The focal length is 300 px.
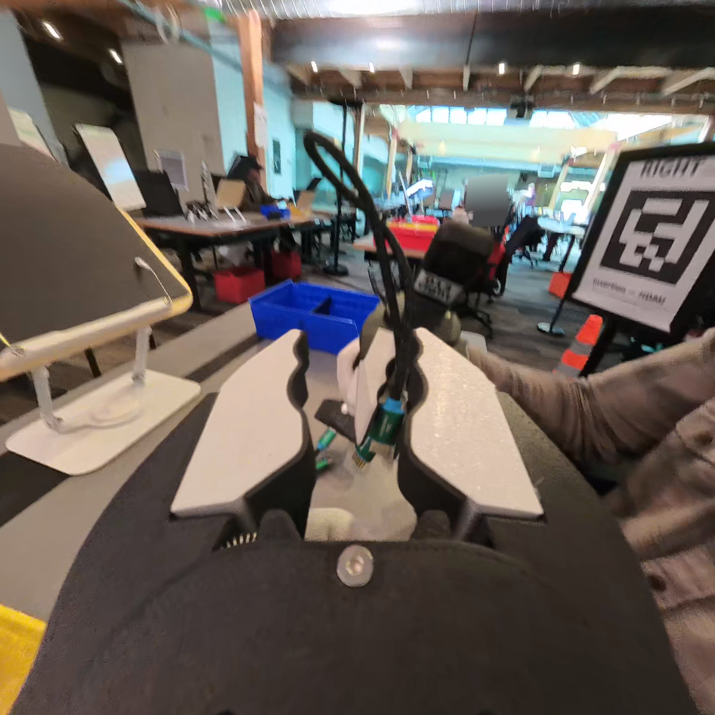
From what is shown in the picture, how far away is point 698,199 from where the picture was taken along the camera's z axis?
1.628ft

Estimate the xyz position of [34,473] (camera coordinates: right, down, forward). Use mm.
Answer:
(-429, 153, 398)

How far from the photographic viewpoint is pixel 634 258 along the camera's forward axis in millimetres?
594

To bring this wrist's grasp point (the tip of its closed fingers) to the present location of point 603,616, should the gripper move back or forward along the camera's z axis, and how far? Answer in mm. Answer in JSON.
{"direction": "back", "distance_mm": 96}

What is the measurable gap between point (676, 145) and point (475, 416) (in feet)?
2.550

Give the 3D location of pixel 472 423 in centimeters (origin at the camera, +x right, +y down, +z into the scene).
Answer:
(3.1, 1.8, 8.0)

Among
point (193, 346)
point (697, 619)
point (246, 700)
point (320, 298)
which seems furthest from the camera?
point (320, 298)

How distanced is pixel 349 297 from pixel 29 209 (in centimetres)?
62.3

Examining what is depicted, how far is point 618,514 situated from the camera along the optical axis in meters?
0.368

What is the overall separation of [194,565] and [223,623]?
1.1cm

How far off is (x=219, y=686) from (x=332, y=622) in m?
0.015

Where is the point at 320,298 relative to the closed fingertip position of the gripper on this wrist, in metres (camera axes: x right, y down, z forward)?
(-0.112, -0.164, 0.751)

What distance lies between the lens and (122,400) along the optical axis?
20.48 inches

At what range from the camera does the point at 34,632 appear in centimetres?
19.7

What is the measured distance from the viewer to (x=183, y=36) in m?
4.424

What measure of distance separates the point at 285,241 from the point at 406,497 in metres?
4.067

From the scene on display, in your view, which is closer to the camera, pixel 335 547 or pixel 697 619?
pixel 335 547

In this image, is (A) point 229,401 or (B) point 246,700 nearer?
(B) point 246,700

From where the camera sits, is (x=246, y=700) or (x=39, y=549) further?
(x=39, y=549)

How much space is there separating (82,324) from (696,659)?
0.691 metres

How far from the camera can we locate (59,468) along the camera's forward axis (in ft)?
1.324

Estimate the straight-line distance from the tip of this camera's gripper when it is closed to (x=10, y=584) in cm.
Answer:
43.8

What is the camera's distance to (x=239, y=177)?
8.323 feet

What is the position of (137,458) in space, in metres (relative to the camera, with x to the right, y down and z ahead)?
(-0.316, 0.145, 0.431)

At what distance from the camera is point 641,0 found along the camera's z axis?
8.171 ft

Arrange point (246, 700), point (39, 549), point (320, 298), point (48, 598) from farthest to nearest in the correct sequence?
point (320, 298), point (39, 549), point (48, 598), point (246, 700)

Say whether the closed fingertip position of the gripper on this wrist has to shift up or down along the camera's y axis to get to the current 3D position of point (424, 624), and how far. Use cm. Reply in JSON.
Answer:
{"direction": "down", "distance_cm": 4.9}
